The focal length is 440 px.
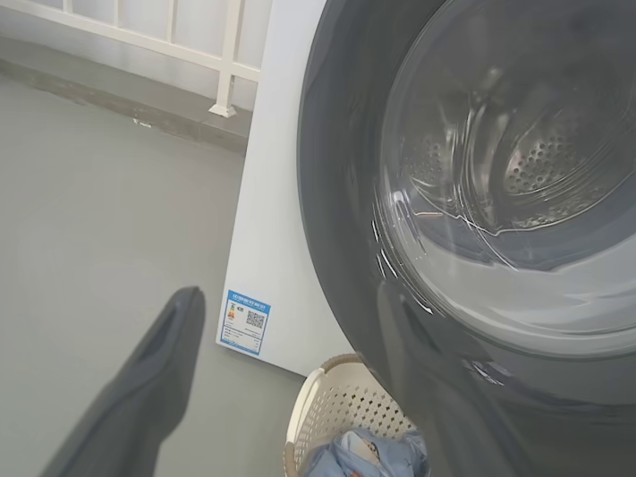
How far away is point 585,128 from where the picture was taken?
0.464 meters

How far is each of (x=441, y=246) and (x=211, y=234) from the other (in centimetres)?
55.9

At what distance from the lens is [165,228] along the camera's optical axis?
936mm

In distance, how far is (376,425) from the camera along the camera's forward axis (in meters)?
0.625

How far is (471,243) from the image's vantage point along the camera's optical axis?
1.799 ft

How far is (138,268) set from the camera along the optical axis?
82.4 cm

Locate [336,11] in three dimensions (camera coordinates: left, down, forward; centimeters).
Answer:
(-1.6, -20.4, 39.2)

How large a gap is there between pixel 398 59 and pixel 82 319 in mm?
607

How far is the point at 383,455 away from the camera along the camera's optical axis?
0.562 meters

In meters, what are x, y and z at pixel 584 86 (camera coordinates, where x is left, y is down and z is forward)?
(-0.265, -0.151, 0.443)

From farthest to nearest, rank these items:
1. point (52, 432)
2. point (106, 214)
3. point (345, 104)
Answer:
point (106, 214), point (52, 432), point (345, 104)

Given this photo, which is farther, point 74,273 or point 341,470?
point 74,273

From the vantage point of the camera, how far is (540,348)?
55.9 centimetres

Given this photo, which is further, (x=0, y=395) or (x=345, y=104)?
(x=0, y=395)

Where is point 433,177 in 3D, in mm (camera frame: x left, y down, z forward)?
(-132, -70, 520)

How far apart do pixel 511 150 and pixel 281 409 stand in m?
0.461

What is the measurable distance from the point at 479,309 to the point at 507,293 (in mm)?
39

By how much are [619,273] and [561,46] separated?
0.862ft

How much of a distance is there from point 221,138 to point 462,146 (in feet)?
2.975

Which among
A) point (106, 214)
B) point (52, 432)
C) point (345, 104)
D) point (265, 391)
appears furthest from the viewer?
point (106, 214)

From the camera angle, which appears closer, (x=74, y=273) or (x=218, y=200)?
(x=74, y=273)

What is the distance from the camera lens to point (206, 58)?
1270mm

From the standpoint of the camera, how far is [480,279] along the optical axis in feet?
1.839
